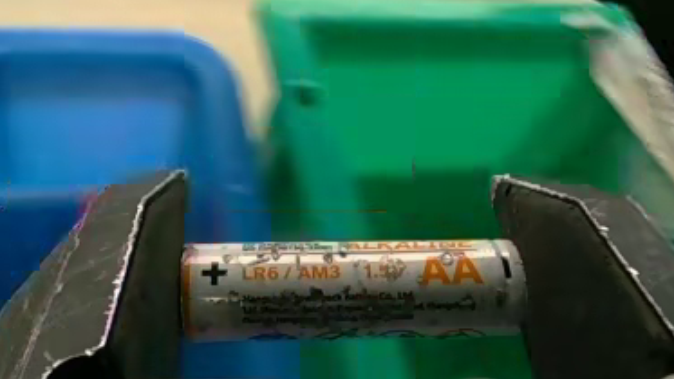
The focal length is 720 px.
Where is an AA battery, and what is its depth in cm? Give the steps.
Location: (351, 289)
Edge pixels: (183, 292), (525, 286)
Span in pixels = √((525 - 183)² + (292 - 286)²) = 342 px
Real span ≈ 4.6 cm
Distance from the camera = focal length × real span / span in pixels = 720 × 4.6 / 342 = 9.7 cm
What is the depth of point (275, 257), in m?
0.10
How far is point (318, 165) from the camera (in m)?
0.16
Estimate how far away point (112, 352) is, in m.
0.06
